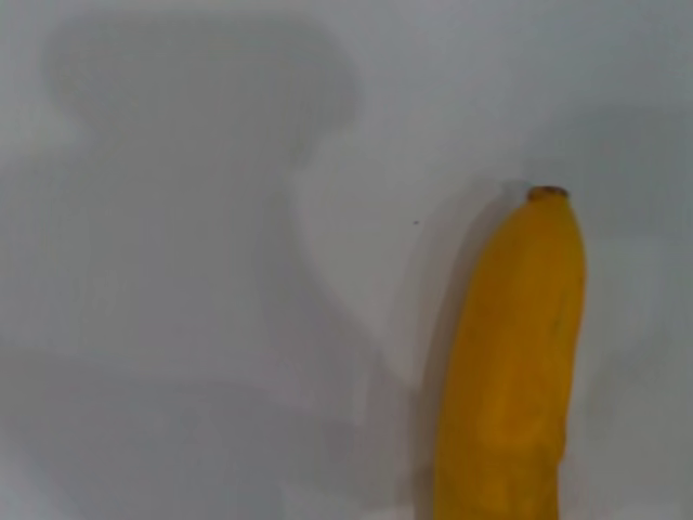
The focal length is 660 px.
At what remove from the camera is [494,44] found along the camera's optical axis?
30.0 cm

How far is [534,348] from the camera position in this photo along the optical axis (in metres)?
0.270

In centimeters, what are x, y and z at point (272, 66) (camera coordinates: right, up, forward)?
(-2.8, 8.3, 27.9)

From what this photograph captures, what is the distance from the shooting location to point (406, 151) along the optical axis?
0.295 metres

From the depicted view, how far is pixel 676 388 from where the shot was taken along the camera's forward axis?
334 millimetres

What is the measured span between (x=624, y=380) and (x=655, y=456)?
44 mm

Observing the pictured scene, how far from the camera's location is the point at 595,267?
0.321 m

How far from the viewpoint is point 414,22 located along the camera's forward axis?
29.1 cm

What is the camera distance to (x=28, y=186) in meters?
0.262

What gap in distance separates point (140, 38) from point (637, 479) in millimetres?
310

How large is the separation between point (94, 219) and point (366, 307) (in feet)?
0.394

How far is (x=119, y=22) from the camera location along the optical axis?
26.5 centimetres

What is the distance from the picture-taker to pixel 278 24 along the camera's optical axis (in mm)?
278

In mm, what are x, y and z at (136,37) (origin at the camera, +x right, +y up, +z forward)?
(-81, 90, 267)

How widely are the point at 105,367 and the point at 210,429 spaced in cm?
5.1

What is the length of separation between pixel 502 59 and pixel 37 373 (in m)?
0.241

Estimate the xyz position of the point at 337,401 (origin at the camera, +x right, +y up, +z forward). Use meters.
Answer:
(-0.001, -0.062, 0.295)

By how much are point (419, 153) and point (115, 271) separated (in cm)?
14.0
